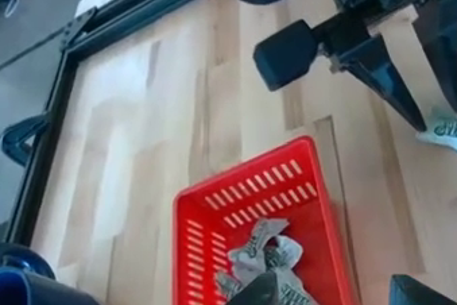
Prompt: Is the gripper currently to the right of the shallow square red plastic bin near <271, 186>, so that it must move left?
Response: Yes

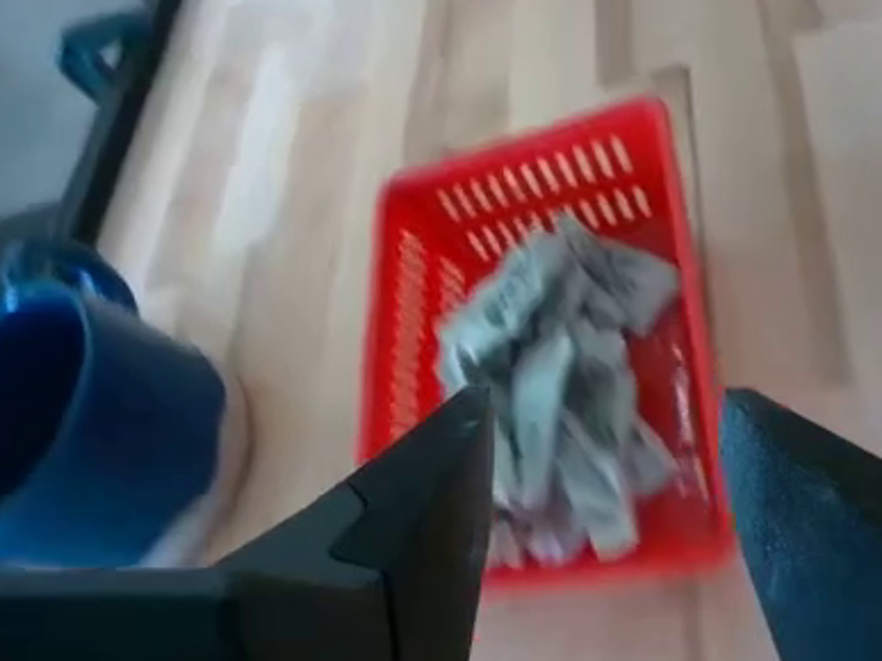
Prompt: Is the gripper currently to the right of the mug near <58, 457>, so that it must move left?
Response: Yes

